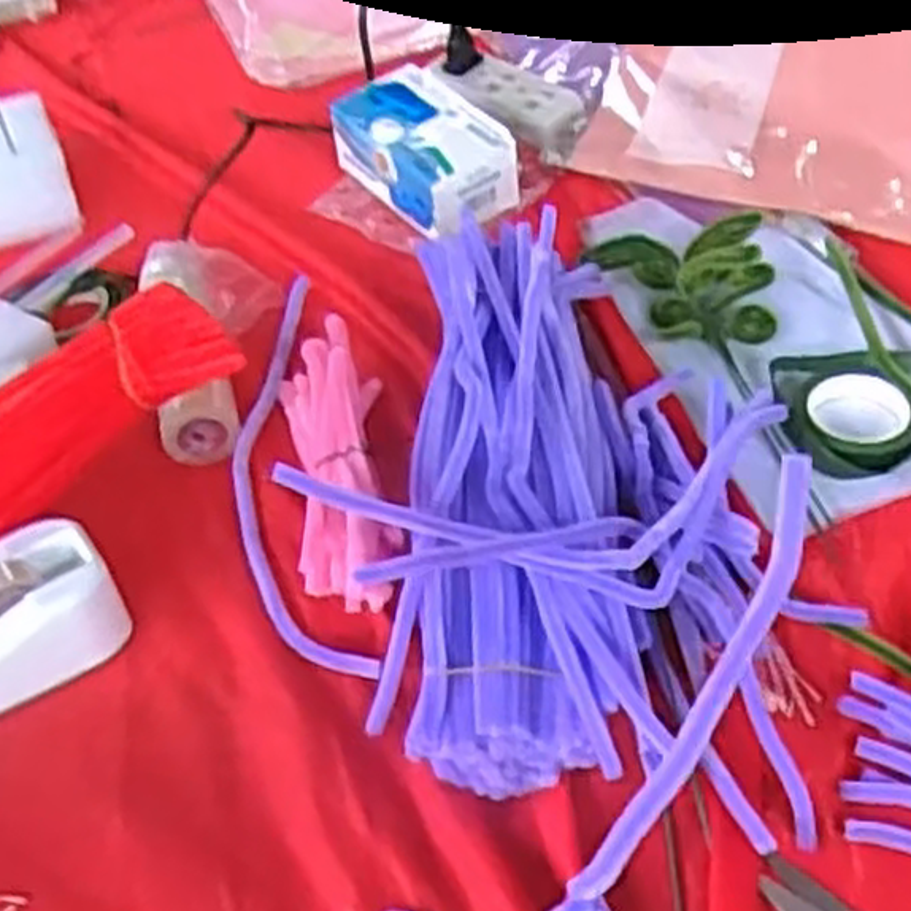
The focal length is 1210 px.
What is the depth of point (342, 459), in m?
0.548
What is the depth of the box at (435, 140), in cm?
70.9
